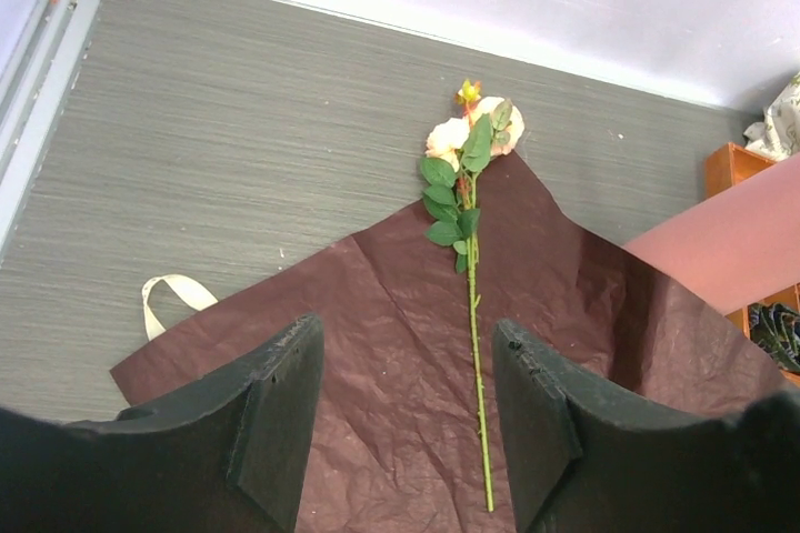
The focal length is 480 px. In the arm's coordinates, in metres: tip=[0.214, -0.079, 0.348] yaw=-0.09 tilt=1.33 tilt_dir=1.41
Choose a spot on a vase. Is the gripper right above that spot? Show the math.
Vase: pixel (775, 230)
Spot straight below the gripper: (308, 439)
Gap right in the picture ≈ 0.341 m
Gap up in the picture ≈ 0.149 m
Picture right, in the arm's axes = (cos(yaw), sin(yaw)) = (cos(-0.09), sin(-0.09)) = (0.996, -0.090)
Picture up, in the arm's axes = (-sin(yaw), cos(yaw)) = (0.090, 0.996)
Move = gap right × picture right + gap up × picture up = 0.341 × (0.996, -0.090) + 0.149 × (0.090, 0.996) = (0.353, 0.118) m
Goal = tip + move = (0.214, -0.079) + (0.353, 0.118) = (0.567, 0.039) m
Distance to move = √(0.353² + 0.118²) = 0.372 m
Lined up (within 0.02 m)? 0.372 ≥ 0.02, so no
